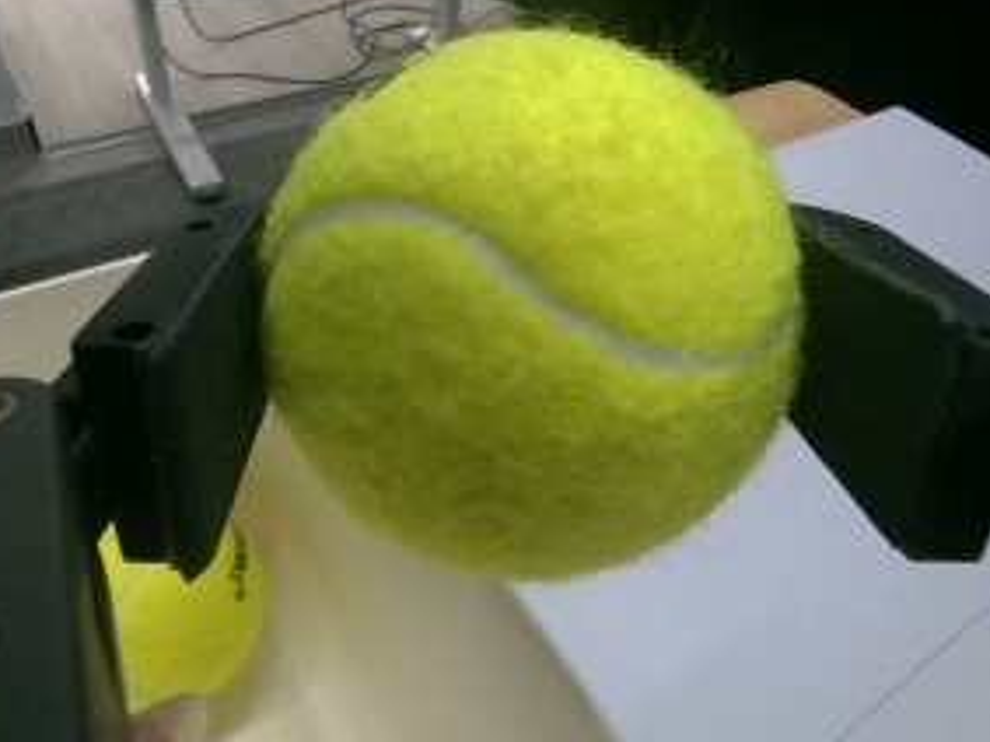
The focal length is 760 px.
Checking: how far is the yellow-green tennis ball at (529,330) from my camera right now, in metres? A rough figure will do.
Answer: About 0.08 m.
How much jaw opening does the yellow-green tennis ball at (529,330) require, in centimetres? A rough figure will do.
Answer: Probably around 7 cm.
